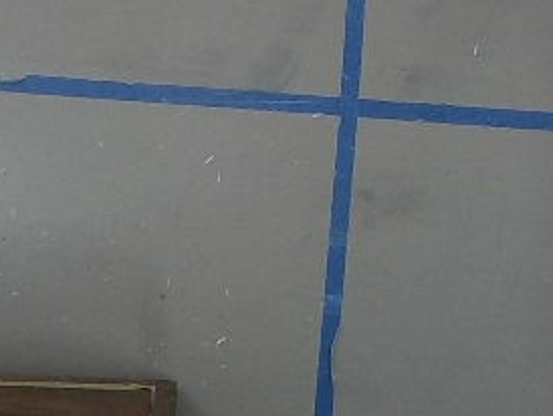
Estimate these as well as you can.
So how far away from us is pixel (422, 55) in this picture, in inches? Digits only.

19.8

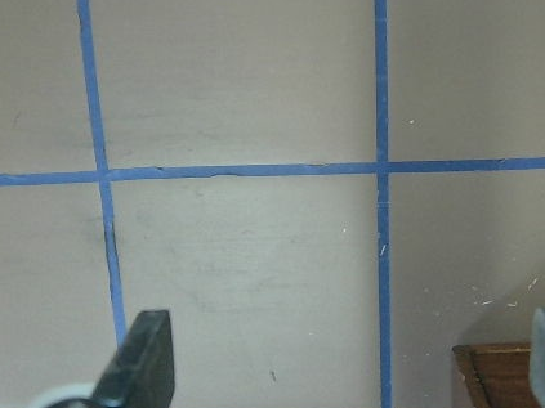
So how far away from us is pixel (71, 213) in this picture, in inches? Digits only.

21.0

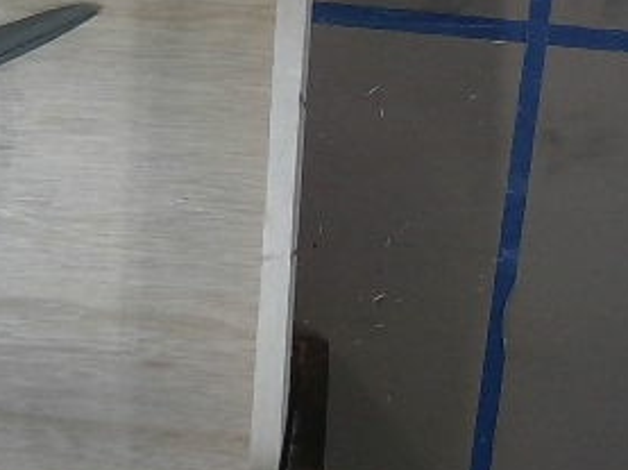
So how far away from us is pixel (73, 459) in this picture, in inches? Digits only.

15.0

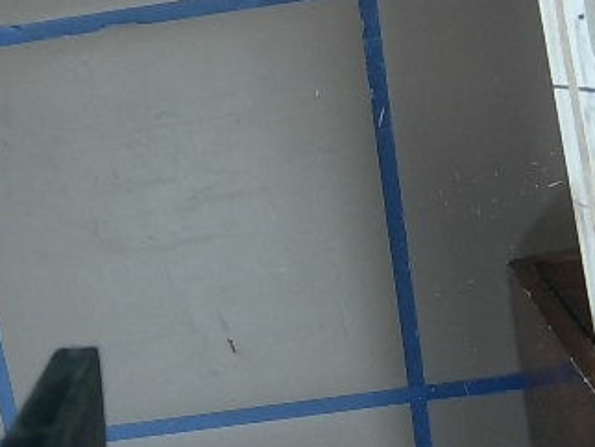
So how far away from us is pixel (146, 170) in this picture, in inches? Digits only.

18.5

